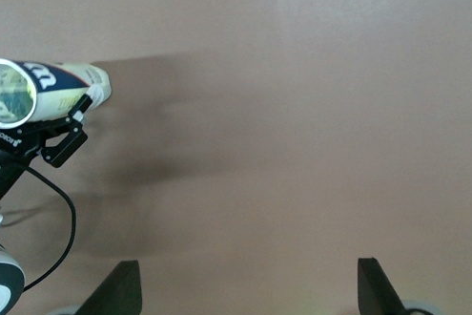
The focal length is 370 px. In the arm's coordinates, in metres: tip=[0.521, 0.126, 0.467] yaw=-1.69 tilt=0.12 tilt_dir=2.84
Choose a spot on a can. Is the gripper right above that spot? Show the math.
Can: at (11, 93)
Where the gripper would land: (270, 101)
Error right in the picture ≈ -0.282 m
Error up in the picture ≈ 0.045 m
Picture right, in the arm's axes = (cos(yaw), sin(yaw)) = (cos(-1.69), sin(-1.69)) = (-0.119, -0.993)
Picture up, in the arm's axes = (-sin(yaw), cos(yaw)) = (0.993, -0.119)
Move = error right * picture right + error up * picture up = -0.282 * (-0.119, -0.993) + 0.045 * (0.993, -0.119) = (0.078, 0.275) m
Goal = tip + move = (0.521, 0.126) + (0.078, 0.275) = (0.599, 0.401) m
Length of the move = sqrt(0.078^2 + 0.275^2) = 0.286 m
Lined up (within 0.02 m)? 0.286 >= 0.02, so no
